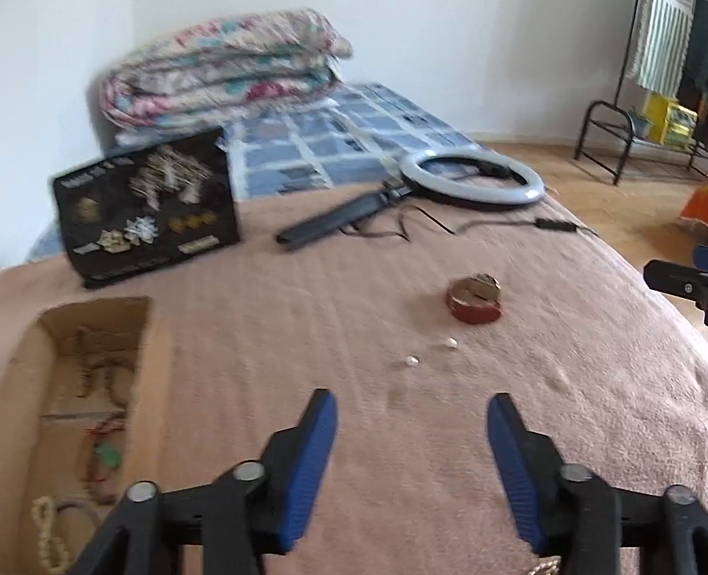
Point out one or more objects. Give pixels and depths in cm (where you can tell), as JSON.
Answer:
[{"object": "red-strapped watch", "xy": [475, 300], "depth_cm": 36.6}, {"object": "cardboard box", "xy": [155, 359], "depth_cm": 27.1}, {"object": "pearl bracelet", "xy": [50, 535]}]

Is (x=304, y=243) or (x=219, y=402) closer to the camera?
(x=219, y=402)

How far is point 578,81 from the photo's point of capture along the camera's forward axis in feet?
5.218

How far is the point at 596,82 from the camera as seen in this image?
160.3 centimetres

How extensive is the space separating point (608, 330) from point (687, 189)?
2.266 metres

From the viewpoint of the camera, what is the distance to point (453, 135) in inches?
33.84

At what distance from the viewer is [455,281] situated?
0.375 m

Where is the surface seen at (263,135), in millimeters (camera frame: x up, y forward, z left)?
(374, 856, 232)

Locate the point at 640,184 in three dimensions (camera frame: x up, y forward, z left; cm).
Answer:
(58.6, 152.1, -150.6)

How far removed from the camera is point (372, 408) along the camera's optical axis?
284mm

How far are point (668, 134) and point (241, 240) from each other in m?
2.212

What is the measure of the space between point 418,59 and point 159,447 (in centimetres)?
168.0

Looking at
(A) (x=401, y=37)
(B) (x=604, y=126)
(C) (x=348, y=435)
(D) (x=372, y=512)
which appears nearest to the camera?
(D) (x=372, y=512)

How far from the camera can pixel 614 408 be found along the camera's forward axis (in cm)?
26.2

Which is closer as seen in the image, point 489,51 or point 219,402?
point 219,402

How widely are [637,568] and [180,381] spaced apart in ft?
1.329

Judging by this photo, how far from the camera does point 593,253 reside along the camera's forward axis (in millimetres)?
447

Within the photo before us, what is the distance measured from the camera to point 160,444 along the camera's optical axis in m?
0.253
